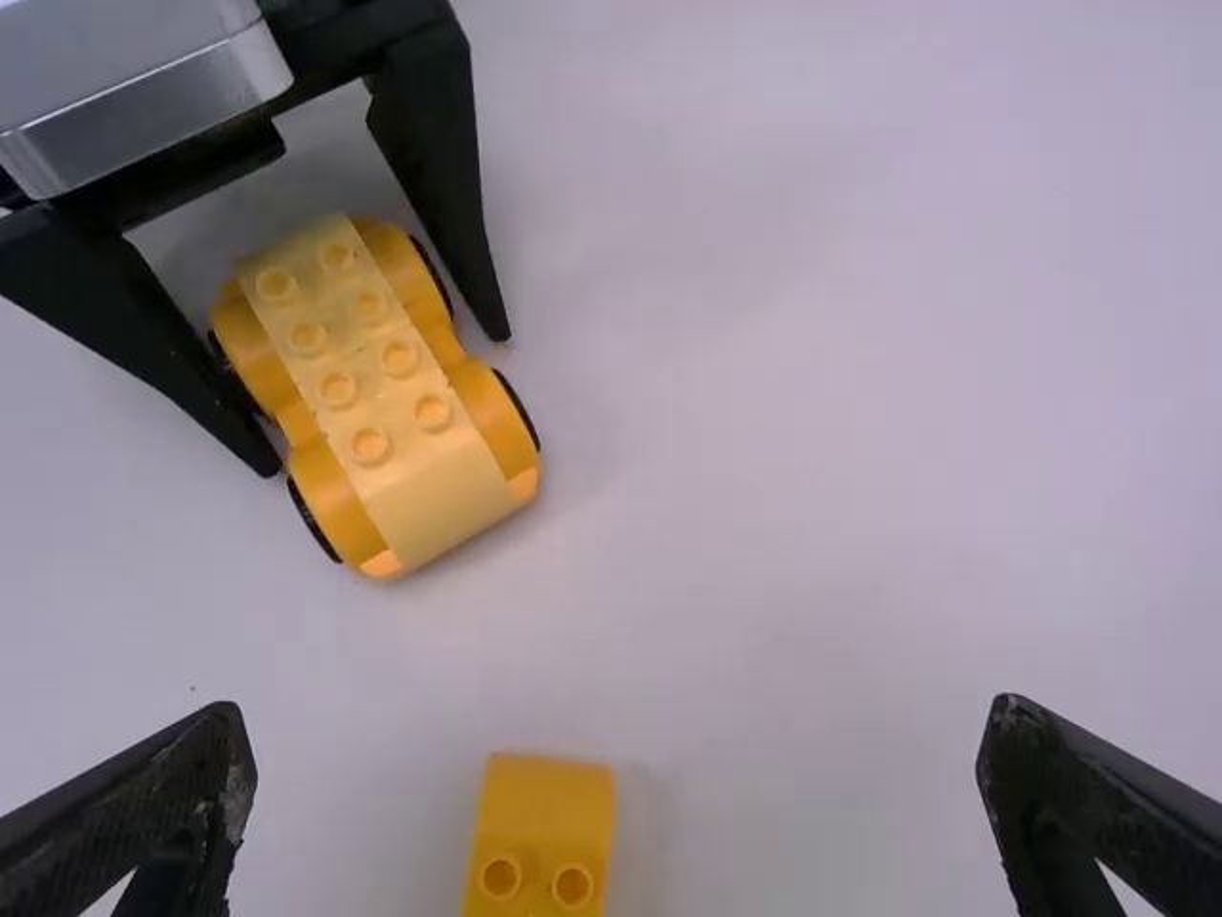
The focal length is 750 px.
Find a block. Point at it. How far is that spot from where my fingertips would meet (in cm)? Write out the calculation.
Where the fingertips would meet: pixel (618, 741), depth ≈ 9.5 cm
Block: pixel (541, 826), depth ≈ 16.9 cm
Forward = object depth - fingertip depth = 16.9 - 9.5 = 7.4 cm
Right of the fingertips ≈ -1.7 cm
Down from the fingertips ≈ 4.6 cm
Distance = sqrt(forward^2 + right^2 + down^2) = sqrt(7.4^2 + (-1.7)^2 + 4.6^2) = 8.9 cm
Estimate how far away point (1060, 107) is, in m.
0.28
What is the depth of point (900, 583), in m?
0.21
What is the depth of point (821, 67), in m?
0.27
